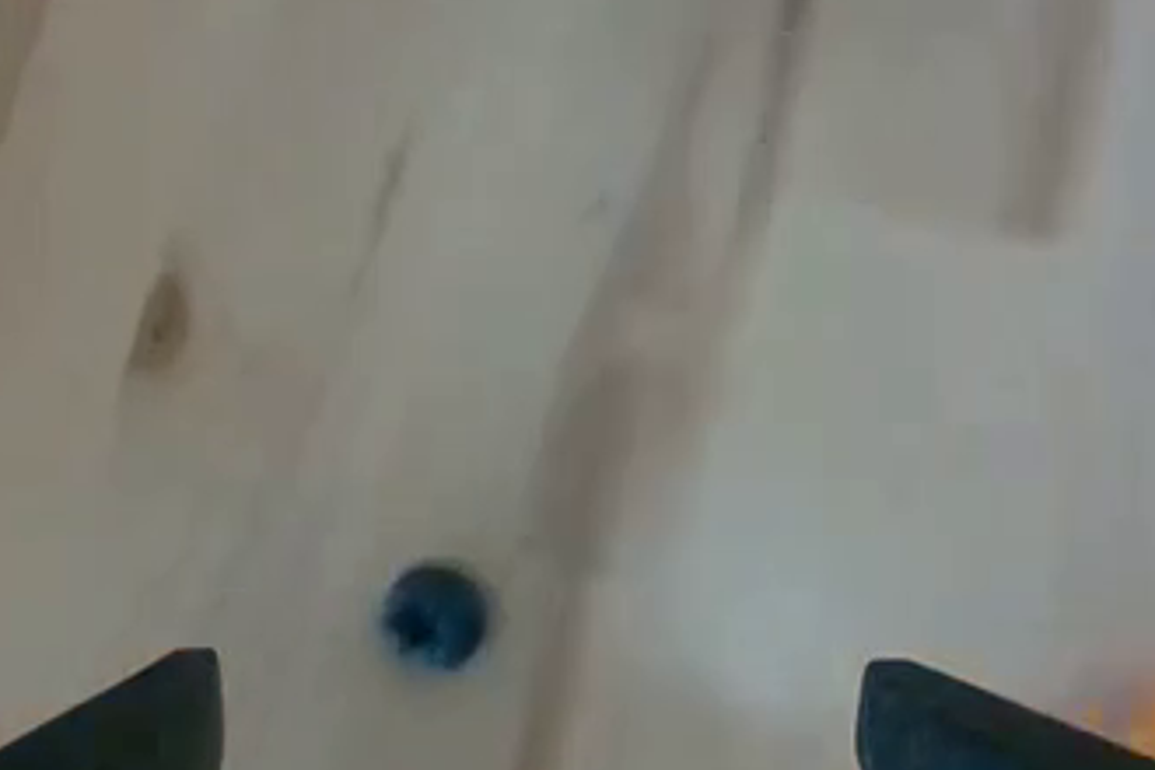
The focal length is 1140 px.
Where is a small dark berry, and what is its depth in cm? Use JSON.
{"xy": [432, 617], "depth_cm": 16.0}
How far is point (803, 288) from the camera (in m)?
0.169
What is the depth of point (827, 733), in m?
0.159
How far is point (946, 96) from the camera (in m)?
0.172
